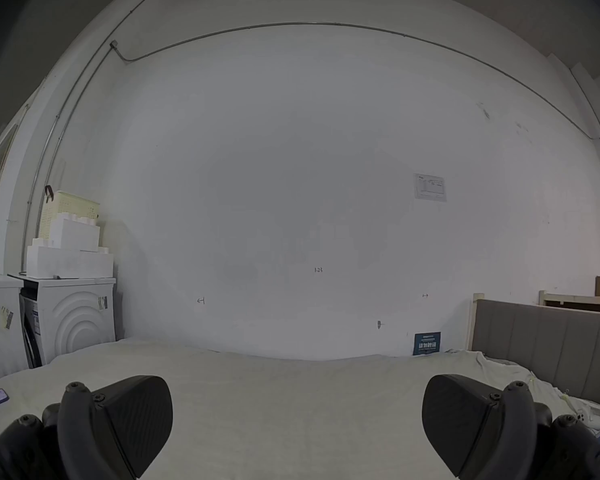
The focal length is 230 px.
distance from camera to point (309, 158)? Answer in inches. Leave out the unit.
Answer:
50.3
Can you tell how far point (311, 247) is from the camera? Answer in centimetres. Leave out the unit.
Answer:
119.9
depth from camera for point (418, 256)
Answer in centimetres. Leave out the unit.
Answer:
117.1
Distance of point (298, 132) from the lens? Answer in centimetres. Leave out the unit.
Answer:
130.7
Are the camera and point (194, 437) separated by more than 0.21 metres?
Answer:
Yes
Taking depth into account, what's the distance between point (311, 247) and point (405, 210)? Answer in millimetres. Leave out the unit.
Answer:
575
